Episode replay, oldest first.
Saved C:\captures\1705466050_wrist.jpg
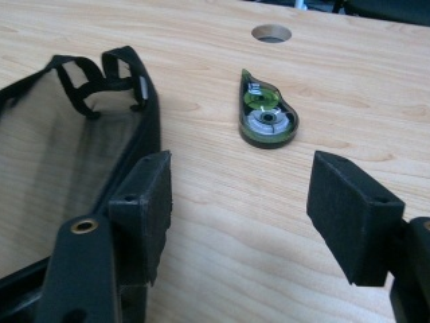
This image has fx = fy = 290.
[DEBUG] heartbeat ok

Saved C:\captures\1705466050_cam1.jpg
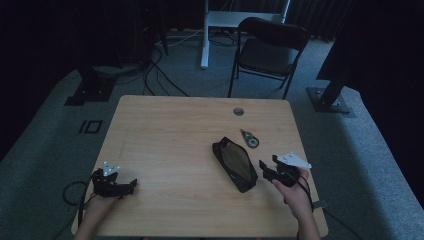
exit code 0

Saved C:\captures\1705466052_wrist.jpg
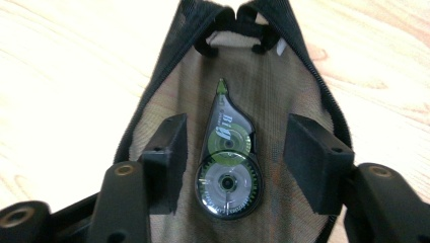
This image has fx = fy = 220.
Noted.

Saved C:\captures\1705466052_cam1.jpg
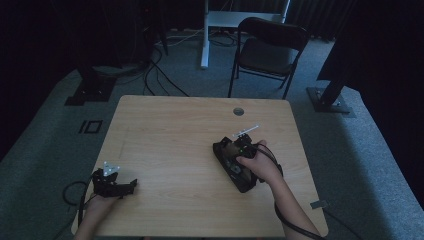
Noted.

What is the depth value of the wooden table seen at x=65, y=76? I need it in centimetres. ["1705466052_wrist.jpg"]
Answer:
19.5 cm or so.
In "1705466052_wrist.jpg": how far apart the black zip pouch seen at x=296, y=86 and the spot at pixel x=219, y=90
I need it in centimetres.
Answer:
roughly 6.3 cm
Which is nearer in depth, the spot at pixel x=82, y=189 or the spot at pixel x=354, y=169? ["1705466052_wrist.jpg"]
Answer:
the spot at pixel x=354, y=169
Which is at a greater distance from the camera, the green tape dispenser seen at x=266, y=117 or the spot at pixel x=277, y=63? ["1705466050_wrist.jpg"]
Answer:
The spot at pixel x=277, y=63 is farther.
